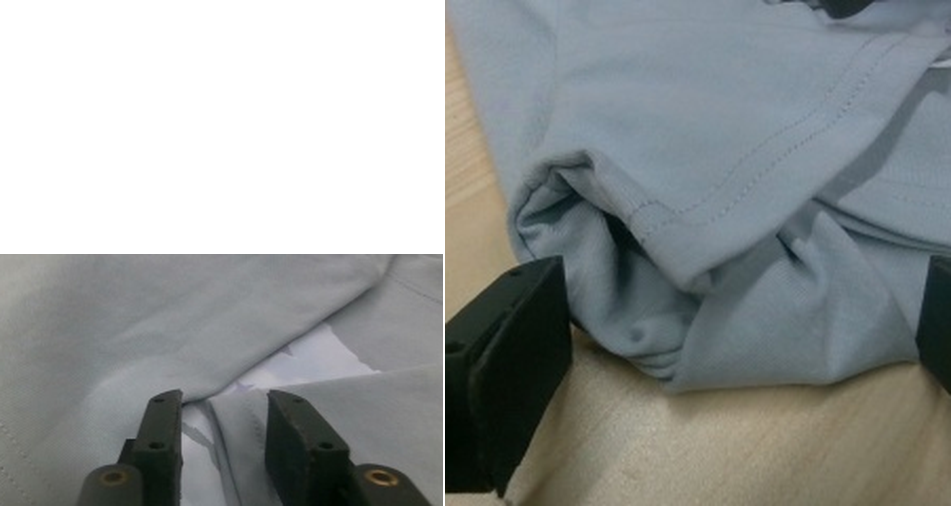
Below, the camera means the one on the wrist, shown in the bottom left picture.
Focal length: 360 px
Q: Estimate the real-world distance between the cloth at (240, 472) and the point at (352, 258). No need to be exact.
A: 12 cm.
Q: In three-dimensional space, how far apart are the point at (360, 290) and the point at (43, 397)? No need to be exact.
A: 14 cm.
Q: Range to the cloth at (240, 472)? No need to be exact.
A: 10 cm.
Q: depth of the point at (43, 397)
No need to be exact.
A: 9 cm.
